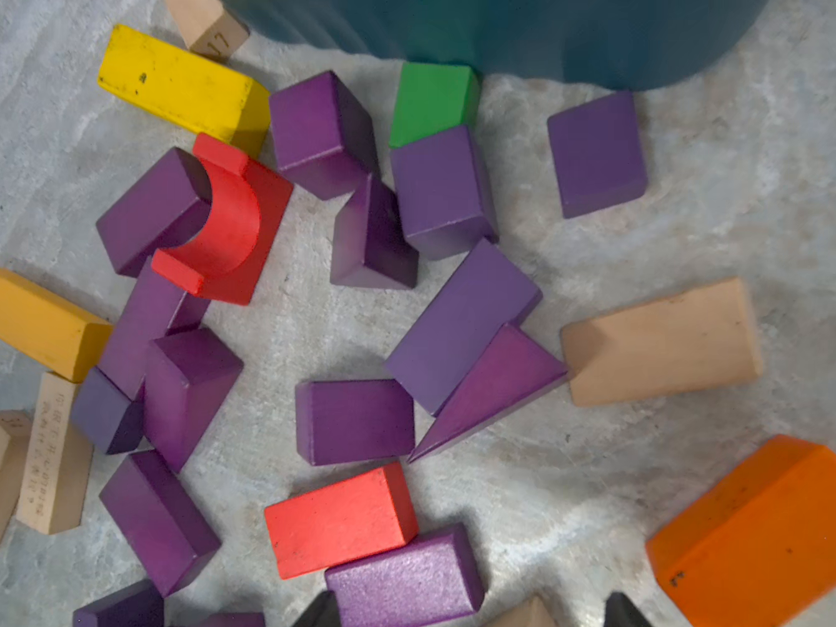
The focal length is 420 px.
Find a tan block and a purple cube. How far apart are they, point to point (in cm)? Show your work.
Tan block: pixel (672, 345), depth ≈ 14.0 cm
Purple cube: pixel (327, 157), depth ≈ 15.8 cm
Gap in the image plane ≈ 13.8 cm
Depth gap = 15.8 − 14.0 = 1.8 cm
Straight-line distance = √(gap in the image plane² + depth gap²) = √(13.8² + 1.8²) = 13.9 cm
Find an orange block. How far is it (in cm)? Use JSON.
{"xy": [785, 529], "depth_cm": 12.5}
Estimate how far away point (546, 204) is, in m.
0.17
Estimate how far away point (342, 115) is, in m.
0.16
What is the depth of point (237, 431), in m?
0.20
